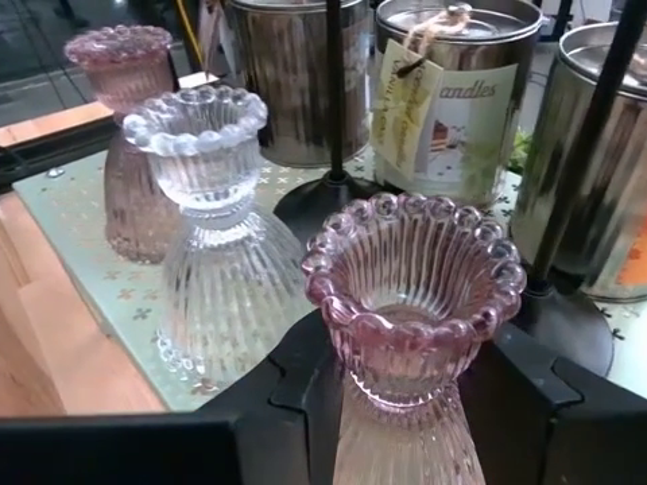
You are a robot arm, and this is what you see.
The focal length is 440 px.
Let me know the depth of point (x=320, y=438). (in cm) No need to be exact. 7 cm
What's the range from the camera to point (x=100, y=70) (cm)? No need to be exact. 18 cm
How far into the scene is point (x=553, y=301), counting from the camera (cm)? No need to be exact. 15 cm
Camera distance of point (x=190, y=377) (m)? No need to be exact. 0.17 m
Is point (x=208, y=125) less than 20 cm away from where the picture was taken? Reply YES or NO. YES
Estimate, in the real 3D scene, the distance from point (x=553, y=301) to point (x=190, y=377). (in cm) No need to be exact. 14 cm
